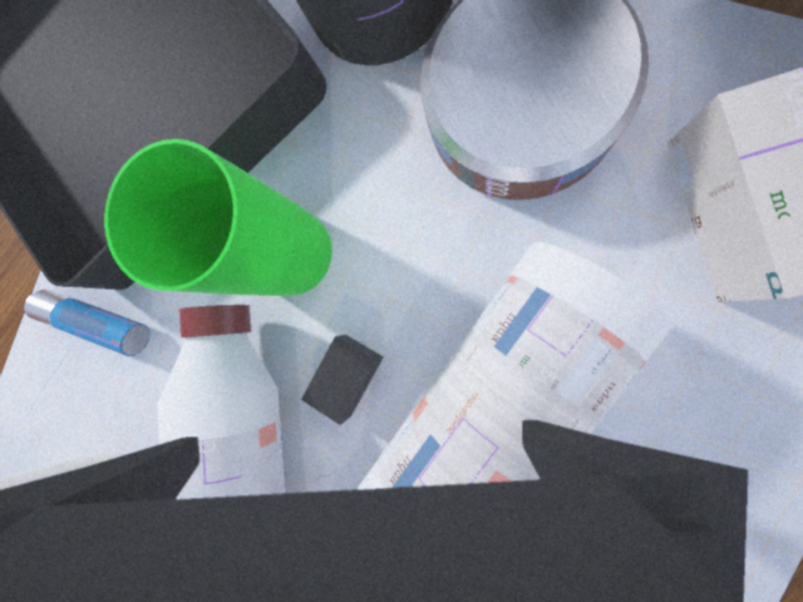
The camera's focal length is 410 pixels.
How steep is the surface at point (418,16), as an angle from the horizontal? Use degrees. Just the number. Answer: 90
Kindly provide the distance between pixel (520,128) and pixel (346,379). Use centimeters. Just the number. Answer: 12.6
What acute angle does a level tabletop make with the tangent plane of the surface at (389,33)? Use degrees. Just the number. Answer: 90
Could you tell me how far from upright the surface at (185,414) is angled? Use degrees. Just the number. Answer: 87
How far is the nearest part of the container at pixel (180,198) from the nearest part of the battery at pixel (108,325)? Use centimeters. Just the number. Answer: 6.6
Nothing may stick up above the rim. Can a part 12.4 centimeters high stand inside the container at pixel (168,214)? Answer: No
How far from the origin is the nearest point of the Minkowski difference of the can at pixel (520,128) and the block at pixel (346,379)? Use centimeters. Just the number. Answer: 8.9
